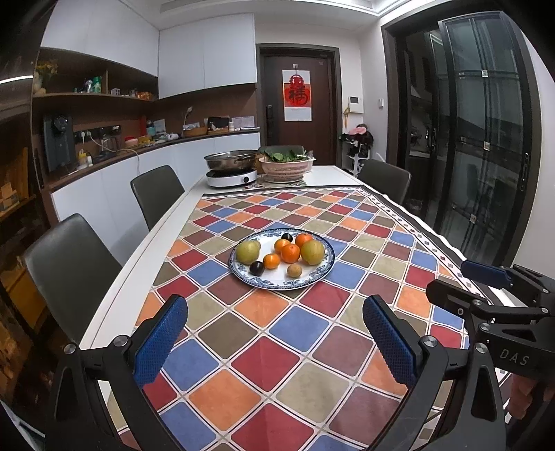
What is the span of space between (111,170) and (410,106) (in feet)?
8.213

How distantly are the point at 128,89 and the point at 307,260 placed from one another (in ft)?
7.671

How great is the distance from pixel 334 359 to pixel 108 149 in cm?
184.3

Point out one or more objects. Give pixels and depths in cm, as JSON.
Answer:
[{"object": "plate", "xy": [242, 272], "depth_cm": 39.9}, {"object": "cooker", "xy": [231, 178], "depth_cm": 90.4}]

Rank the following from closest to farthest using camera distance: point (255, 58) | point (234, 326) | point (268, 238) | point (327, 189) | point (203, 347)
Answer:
point (203, 347) → point (234, 326) → point (268, 238) → point (327, 189) → point (255, 58)

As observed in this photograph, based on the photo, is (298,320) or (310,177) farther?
(310,177)

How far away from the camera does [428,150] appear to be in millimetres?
2107

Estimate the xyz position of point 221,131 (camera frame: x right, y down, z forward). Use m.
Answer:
(-0.547, -1.060, 1.929)

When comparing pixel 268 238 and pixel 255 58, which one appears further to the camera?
pixel 255 58

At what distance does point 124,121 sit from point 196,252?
1936 mm

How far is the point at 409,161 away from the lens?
1.786m

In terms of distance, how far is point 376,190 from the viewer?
0.889m

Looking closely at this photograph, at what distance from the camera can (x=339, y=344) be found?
263 millimetres

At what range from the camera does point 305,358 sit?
0.249m

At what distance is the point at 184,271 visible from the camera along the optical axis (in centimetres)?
42.7

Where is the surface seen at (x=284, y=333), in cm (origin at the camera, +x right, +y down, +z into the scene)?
(1.4, 14.2, 28.8)

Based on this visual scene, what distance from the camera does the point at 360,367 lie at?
0.737 feet

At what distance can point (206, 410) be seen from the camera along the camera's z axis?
181mm
